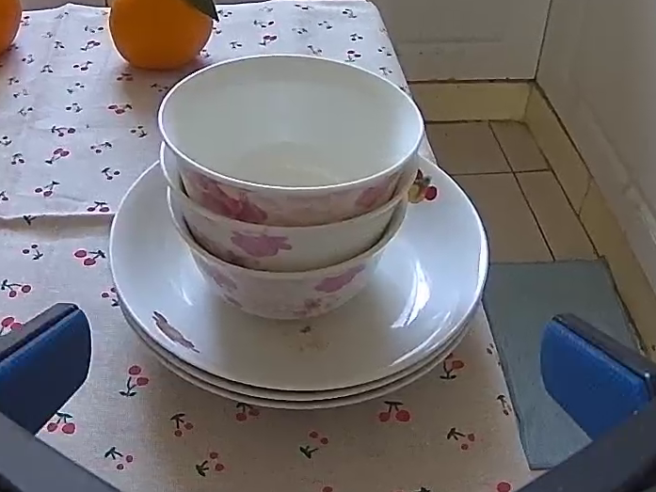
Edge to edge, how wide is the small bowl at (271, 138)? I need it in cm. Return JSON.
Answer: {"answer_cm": 11.4}
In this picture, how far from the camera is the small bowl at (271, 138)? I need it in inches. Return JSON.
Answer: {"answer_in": 13.4}
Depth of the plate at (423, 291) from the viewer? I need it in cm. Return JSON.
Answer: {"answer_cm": 35.2}
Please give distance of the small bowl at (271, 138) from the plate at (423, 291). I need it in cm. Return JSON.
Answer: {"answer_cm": 10.9}
